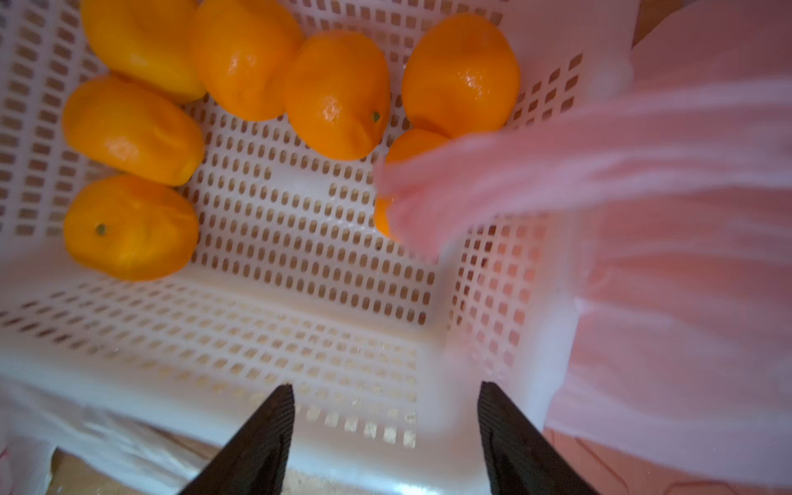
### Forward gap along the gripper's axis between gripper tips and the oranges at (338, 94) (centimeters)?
11.8 cm

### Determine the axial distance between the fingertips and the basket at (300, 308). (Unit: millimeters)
118 mm

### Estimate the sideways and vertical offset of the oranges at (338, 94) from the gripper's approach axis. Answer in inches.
left 1.2 in; up 3.4 in

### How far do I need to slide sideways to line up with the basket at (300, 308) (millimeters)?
left 74 mm

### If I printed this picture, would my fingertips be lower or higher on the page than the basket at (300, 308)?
lower

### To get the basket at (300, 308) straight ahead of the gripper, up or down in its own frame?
down

